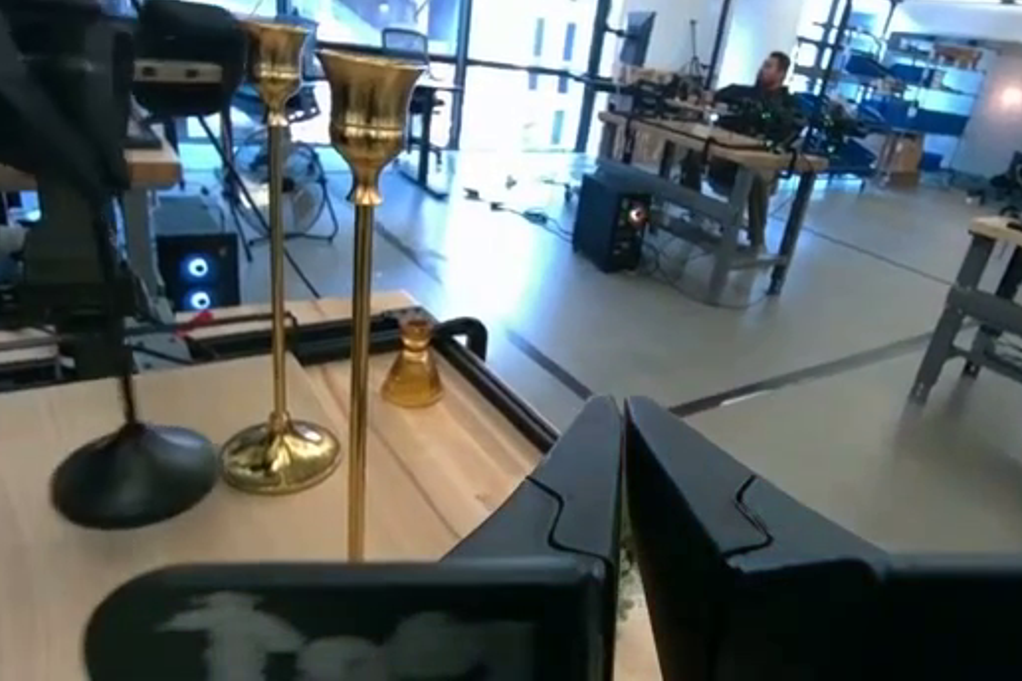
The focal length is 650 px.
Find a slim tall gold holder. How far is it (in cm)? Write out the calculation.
Location: (280, 456)
Opposite edges: (281, 24), (281, 493)
Size in the image = 493 − 24 = 469 px
Actual size ≈ 24.2 cm
Depth = focal length × actual size ÷ size in the image = 650 × 24.2 ÷ 469 = 33.5 cm
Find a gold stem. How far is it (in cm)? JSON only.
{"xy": [359, 430], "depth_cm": 24.6}
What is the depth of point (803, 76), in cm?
463.3
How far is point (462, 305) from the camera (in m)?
3.094
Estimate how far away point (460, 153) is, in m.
5.310
